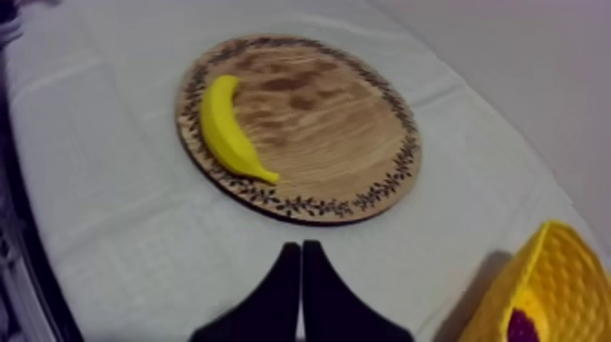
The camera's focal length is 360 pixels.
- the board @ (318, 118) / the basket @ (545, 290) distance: 36.5 centimeters
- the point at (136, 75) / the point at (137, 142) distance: 10.6 centimeters
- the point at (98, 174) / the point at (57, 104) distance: 11.8 centimeters
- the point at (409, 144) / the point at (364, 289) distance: 20.1 centimeters
